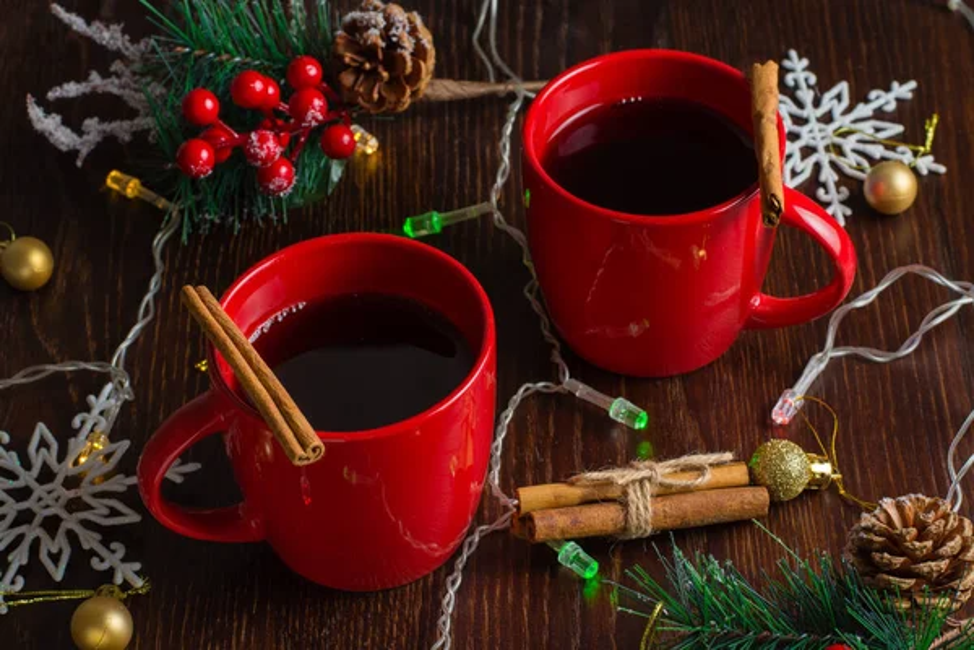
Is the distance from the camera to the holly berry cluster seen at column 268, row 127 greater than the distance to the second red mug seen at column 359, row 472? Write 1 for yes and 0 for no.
1
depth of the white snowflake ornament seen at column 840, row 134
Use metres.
~0.763 meters
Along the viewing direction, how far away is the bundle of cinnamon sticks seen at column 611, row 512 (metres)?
~0.640 meters
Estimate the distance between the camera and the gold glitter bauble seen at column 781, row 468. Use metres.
~0.647 meters
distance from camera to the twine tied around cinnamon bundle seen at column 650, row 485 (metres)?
~0.644 meters
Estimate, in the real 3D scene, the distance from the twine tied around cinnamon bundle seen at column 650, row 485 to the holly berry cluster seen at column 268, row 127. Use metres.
~0.191 meters
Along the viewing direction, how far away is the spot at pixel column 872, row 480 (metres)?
~0.657 meters
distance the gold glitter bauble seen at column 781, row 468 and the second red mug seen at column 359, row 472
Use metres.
~0.145 meters
